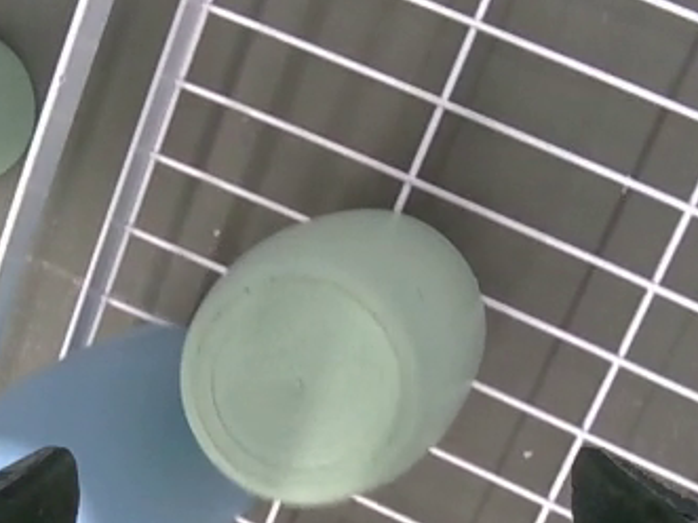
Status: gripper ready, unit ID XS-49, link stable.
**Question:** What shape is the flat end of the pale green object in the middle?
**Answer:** The flat end is round.

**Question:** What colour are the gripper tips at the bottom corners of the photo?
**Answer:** The gripper tips are black.

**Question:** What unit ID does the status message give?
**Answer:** The unit ID is XS-49.

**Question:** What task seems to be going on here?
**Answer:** It looks like cups are being put on or taken off a wire rack.

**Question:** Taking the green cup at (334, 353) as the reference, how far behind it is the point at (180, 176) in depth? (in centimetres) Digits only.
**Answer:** 16.3

